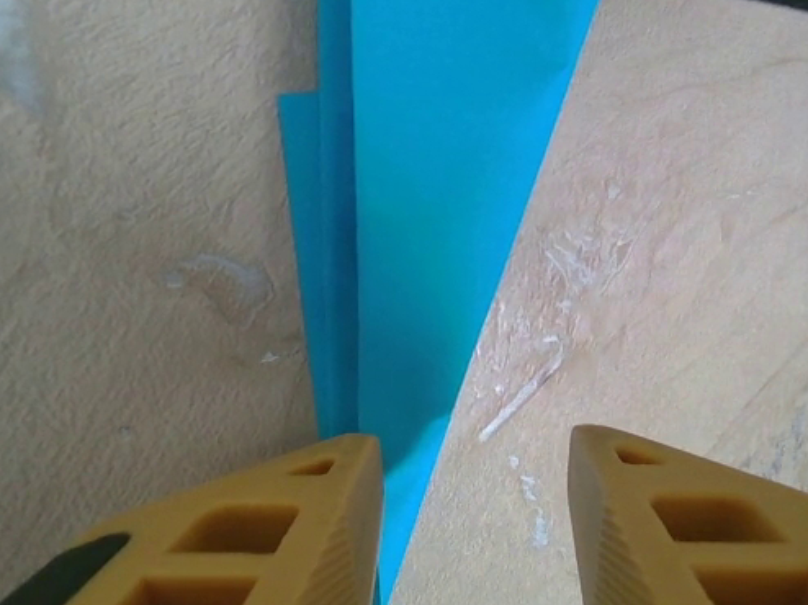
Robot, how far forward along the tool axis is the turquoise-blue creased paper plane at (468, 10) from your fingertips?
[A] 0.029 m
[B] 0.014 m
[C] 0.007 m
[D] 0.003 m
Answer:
[A]
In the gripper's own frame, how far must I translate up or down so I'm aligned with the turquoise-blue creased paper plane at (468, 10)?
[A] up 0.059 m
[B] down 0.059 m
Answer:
[A]
